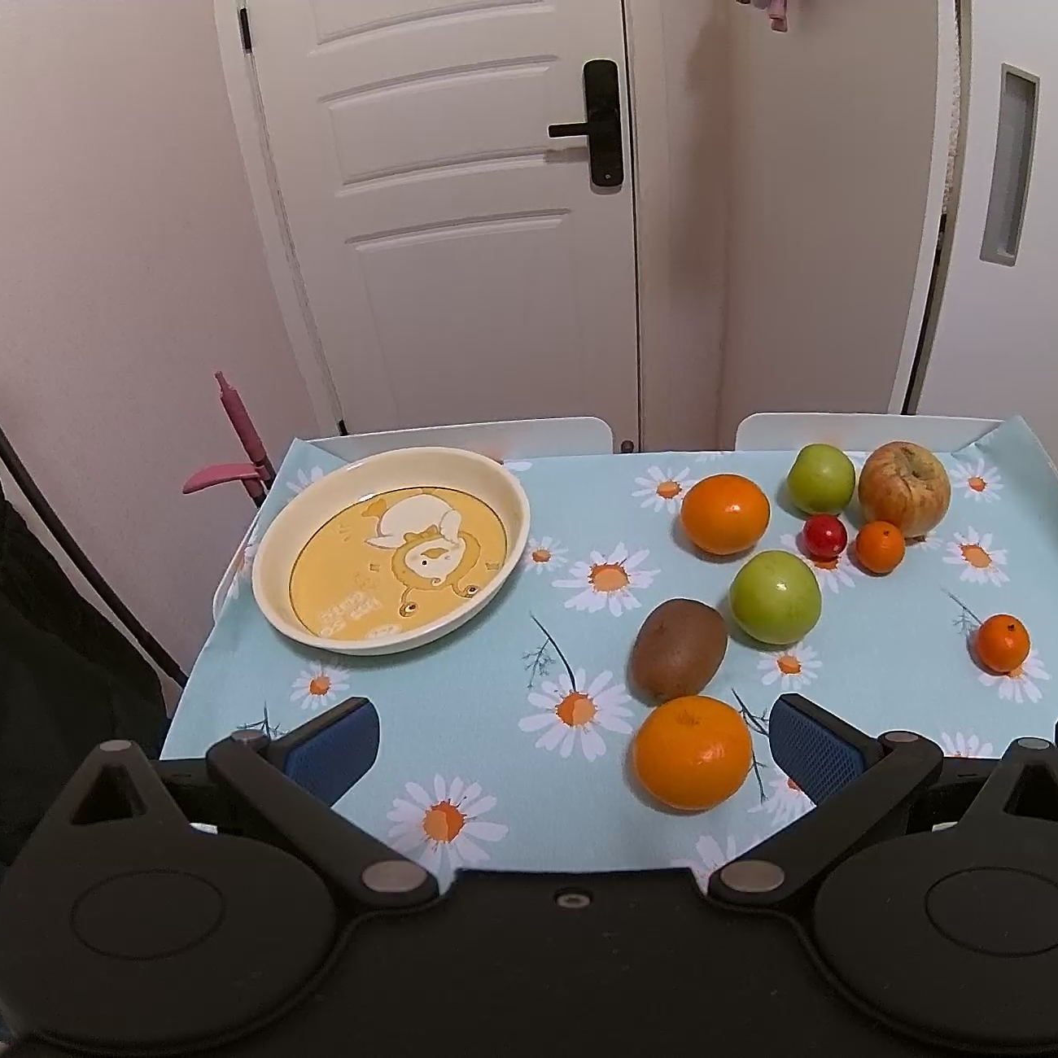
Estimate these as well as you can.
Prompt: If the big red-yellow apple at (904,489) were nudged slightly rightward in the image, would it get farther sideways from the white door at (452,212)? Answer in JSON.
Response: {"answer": "yes"}

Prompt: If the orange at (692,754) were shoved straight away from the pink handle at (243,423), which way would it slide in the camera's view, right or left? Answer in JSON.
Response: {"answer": "right"}

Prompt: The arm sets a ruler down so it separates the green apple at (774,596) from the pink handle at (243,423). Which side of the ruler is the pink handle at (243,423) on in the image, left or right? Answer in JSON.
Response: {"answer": "left"}

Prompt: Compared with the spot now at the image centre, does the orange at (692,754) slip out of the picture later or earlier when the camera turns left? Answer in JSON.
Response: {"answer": "earlier"}

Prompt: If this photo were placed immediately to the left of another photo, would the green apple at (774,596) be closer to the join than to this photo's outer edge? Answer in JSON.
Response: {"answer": "yes"}

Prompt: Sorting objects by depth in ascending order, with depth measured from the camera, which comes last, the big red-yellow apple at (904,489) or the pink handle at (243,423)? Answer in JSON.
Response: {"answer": "the pink handle"}

